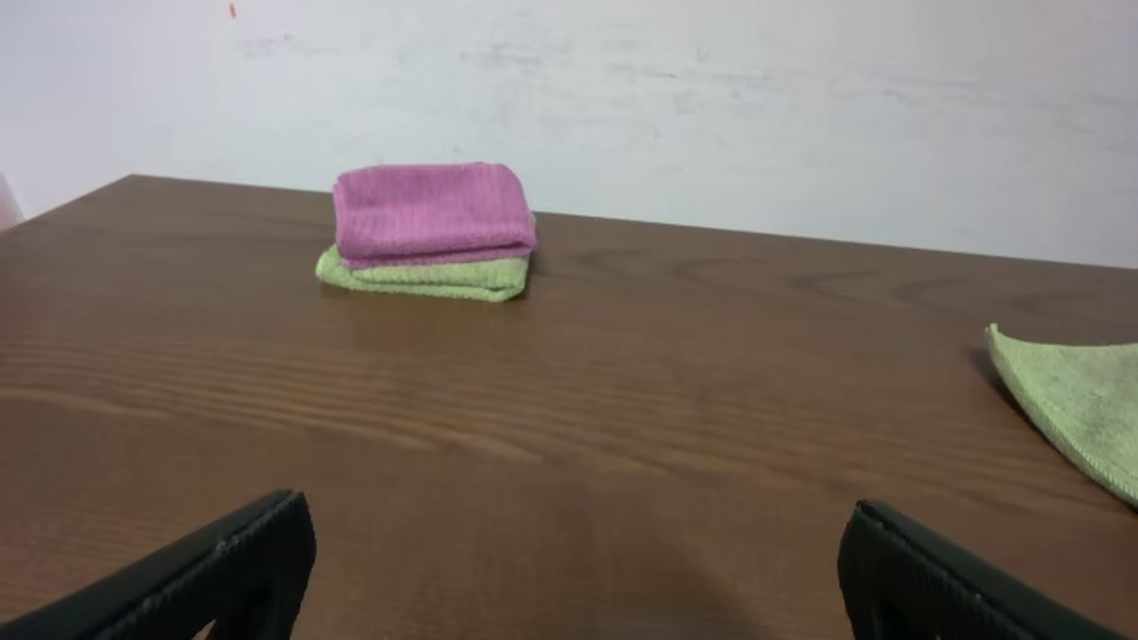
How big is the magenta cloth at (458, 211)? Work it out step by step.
True size ≈ 15.3 cm
Edge pixels: (336, 218), (528, 208)
Apparent size = √((528 - 336)² + (218 - 208)²) = 192 px
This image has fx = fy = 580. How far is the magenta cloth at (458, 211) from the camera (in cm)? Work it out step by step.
Distance from the camera = focal length · true size / apparent size = 580 · 15.3 / 192 = 46.2 cm
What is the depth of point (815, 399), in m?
0.39
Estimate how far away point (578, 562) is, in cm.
27.3
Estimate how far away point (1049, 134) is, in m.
0.56
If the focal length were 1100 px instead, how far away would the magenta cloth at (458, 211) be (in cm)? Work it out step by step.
Distance from the camera = focal length · true size / apparent size = 1100 · 15.3 / 192 = 87.7 cm
